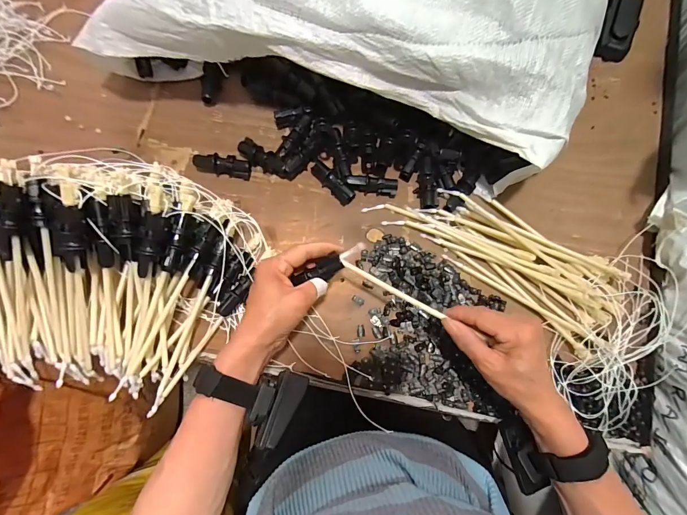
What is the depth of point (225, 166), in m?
0.419
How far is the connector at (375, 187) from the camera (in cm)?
44.0
